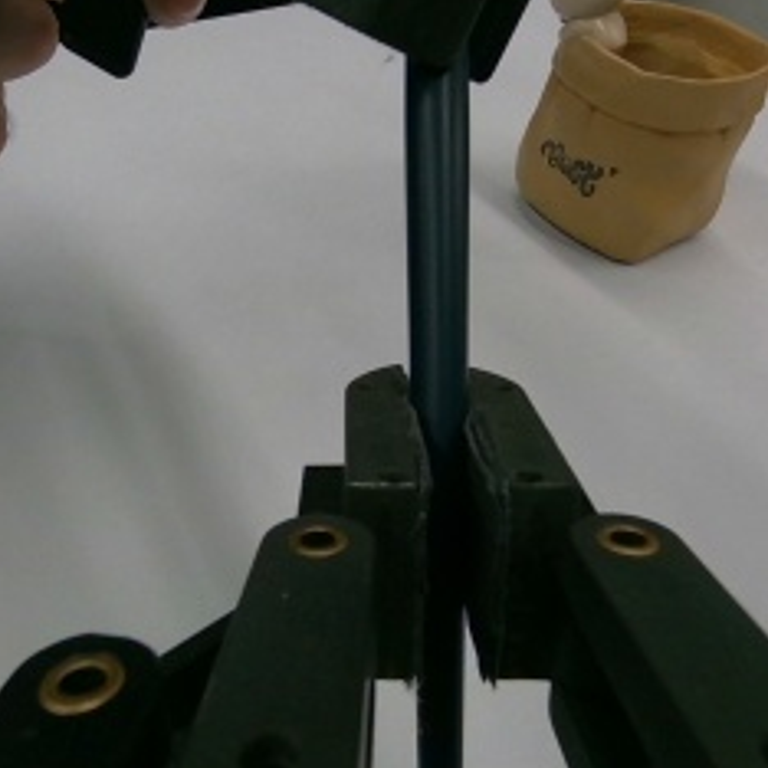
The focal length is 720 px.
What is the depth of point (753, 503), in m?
0.21
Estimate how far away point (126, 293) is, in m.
0.27
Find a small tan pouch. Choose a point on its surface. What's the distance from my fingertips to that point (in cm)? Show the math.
Where the fingertips would meet: pixel (422, 425), depth ≈ 11.2 cm
Small tan pouch: pixel (651, 106), depth ≈ 24.6 cm
Ahead = object depth - fingertip depth = 24.6 - 11.2 = 13.4 cm
Right of the fingertips ≈ 9.0 cm
Down from the fingertips ≈ -10.2 cm
Straight-line distance = √(ahead² + right² + down²) = √(13.4² + 9.0² + (-10.2)²) = 19.1 cm
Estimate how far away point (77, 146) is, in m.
0.35
